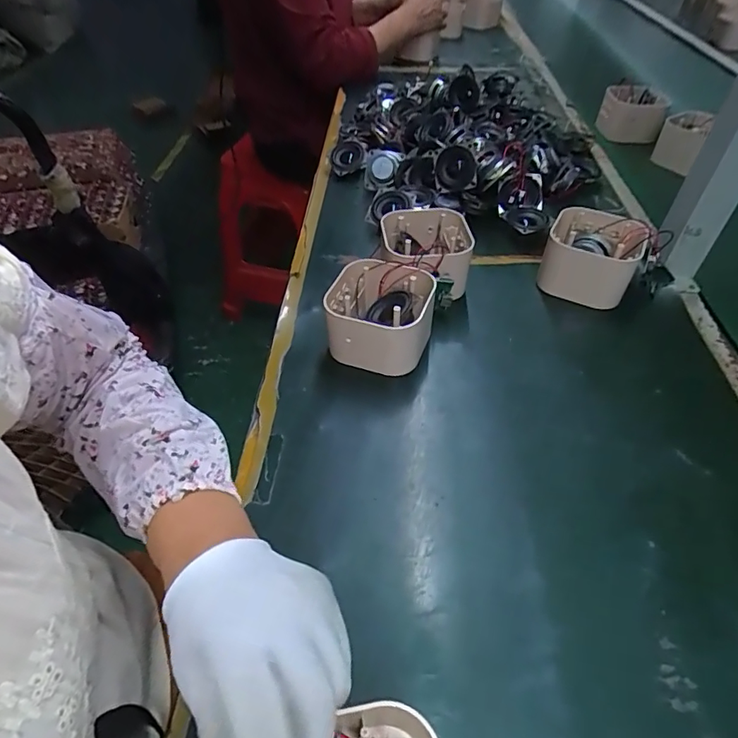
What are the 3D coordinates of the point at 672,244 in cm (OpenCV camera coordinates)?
(31.6, -13.0, 51.1)

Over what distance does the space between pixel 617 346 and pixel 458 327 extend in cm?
15.1

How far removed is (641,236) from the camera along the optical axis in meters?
0.470

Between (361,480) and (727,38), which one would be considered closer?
(361,480)

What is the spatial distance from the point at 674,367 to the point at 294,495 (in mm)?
357

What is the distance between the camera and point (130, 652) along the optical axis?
340 millimetres

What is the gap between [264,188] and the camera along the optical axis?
1.283 metres

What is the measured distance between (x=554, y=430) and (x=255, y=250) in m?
1.135

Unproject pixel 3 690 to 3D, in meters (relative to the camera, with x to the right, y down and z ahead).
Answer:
(-0.138, 0.121, 0.185)

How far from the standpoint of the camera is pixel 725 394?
16.75 inches

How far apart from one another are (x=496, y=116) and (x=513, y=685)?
0.743 meters

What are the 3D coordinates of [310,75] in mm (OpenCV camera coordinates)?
(-118, -592, 990)

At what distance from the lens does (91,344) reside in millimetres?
335

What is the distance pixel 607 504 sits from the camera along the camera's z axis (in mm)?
356

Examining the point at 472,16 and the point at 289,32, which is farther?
the point at 472,16

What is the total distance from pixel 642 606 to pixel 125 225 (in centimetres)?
145.1

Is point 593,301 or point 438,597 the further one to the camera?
point 593,301

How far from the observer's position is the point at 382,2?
114.3cm

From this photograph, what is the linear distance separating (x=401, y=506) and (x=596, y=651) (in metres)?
0.147

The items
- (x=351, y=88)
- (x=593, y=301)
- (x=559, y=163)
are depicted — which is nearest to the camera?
(x=593, y=301)

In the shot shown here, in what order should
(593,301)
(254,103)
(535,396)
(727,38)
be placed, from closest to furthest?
1. (535,396)
2. (593,301)
3. (254,103)
4. (727,38)

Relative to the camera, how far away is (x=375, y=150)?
0.668 meters

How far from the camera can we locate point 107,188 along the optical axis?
4.654 ft
